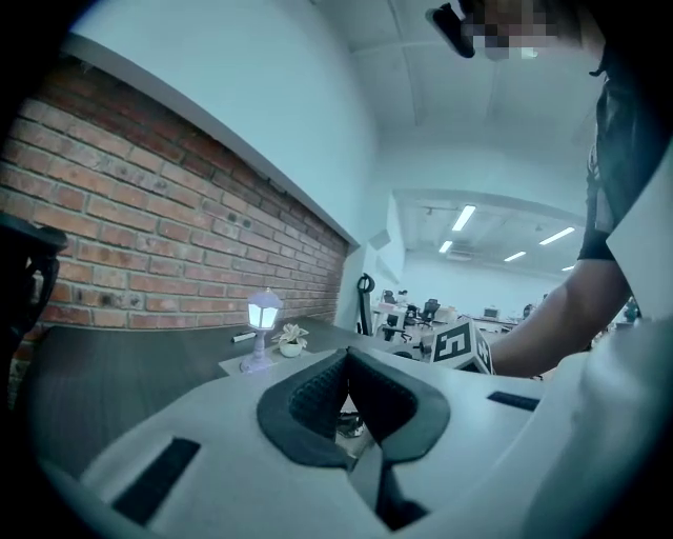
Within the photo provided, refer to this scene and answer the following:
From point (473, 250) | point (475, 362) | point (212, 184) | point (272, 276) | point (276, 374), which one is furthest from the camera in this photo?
point (473, 250)

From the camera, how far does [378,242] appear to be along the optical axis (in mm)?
1663

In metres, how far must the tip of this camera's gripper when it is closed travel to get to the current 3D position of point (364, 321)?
1.14

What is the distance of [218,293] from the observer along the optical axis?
1.759ft

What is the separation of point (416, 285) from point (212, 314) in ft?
17.38

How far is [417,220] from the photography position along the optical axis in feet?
12.50

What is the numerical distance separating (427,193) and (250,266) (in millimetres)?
1805

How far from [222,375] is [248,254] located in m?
0.51

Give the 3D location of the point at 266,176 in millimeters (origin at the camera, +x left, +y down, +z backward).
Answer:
(351, -441, -645)

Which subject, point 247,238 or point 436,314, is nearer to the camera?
point 247,238

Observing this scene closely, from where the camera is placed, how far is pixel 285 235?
0.83 metres

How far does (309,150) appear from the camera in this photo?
689 mm

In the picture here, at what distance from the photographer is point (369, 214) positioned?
153.4 centimetres

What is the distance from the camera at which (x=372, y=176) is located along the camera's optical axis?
5.205 ft

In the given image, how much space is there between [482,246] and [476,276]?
3.112 ft

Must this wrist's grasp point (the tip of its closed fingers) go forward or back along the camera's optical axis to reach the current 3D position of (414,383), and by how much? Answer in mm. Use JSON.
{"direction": "back", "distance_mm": 55}

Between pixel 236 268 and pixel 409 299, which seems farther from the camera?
pixel 409 299

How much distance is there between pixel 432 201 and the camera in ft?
9.64

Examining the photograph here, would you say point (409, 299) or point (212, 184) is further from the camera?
point (409, 299)

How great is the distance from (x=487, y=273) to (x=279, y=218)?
19.676 feet

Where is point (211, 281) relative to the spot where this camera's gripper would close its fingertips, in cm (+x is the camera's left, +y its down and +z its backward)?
(50.1, -0.8, -39.9)

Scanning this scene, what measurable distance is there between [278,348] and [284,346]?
0.178 feet

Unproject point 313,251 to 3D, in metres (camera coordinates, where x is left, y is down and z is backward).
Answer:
(0.190, -0.131, -1.091)

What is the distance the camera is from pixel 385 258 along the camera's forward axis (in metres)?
2.64

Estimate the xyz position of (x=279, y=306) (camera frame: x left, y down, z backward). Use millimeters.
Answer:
(130, 78, -318)

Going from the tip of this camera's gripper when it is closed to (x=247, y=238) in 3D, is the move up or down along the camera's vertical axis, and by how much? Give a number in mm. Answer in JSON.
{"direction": "up", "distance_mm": 191}

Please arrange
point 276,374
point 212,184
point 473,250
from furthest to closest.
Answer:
point 473,250, point 212,184, point 276,374
